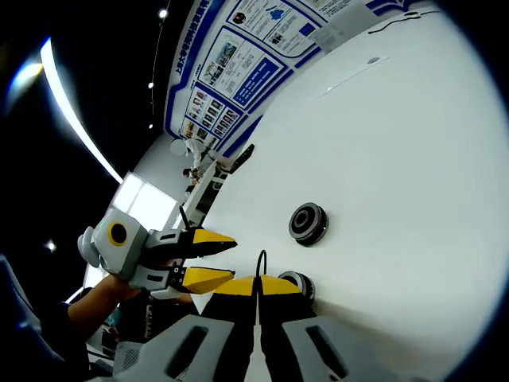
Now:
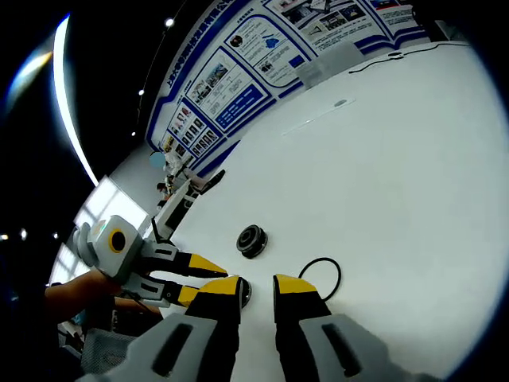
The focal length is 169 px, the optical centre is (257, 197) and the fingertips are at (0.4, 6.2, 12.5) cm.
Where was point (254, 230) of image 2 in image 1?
[312, 210]
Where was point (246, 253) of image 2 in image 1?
[304, 240]
